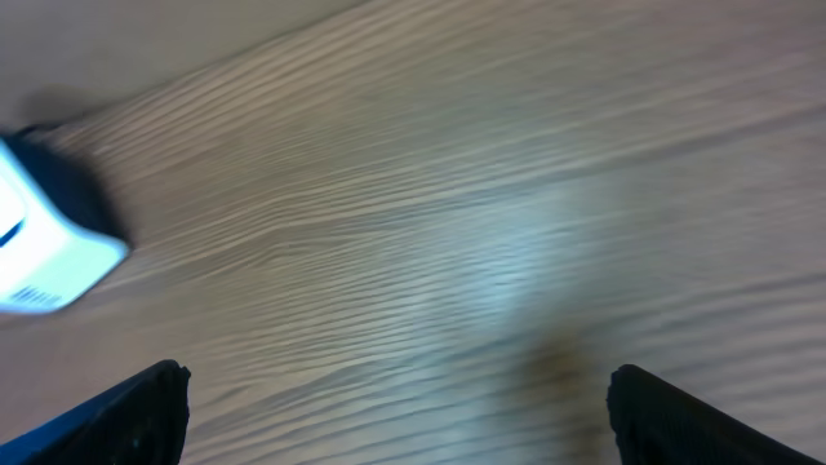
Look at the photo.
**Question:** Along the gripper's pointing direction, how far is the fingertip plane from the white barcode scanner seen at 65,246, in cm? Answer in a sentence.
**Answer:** Looking down the gripper's axis, the fingertips are behind the white barcode scanner seen at 65,246 by 18.5 cm.

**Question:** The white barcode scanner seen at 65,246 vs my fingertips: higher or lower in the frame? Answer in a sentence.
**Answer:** In the frame, the white barcode scanner seen at 65,246 appears higher than the fingertips.

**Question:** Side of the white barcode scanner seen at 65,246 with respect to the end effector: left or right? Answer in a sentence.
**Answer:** For alignment with the white barcode scanner seen at 65,246, the direction of travel is left.

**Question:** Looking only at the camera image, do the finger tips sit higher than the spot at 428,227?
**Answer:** No.

